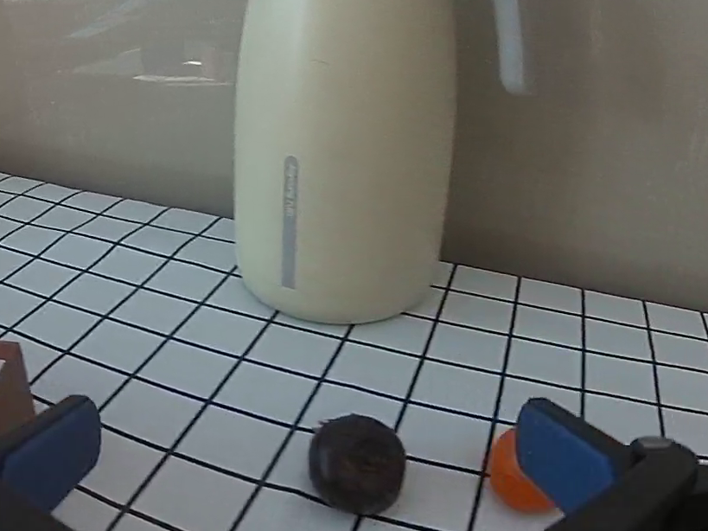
Which is farther from the spot the photo was taken from, the small dark fruit or the cream thermos jug?
the cream thermos jug
